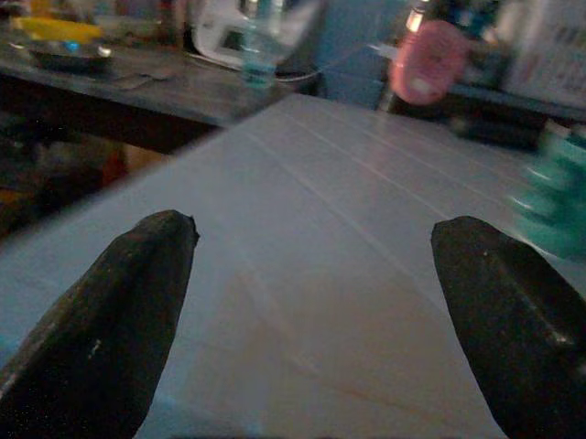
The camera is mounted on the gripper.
deeper of the mug at pixel (553, 207) and the spot at (115, 217):
The mug at pixel (553, 207).
line length the spot at (296, 270) to the spot at (236, 149):
221 mm.
which nearer the spot at (330, 340) or the spot at (296, 270):
The spot at (330, 340).
more distant of the spot at (181, 297) / the spot at (236, 149):
The spot at (236, 149).
3D distance between the mug at pixel (553, 207) and the spot at (206, 412):
301 mm.
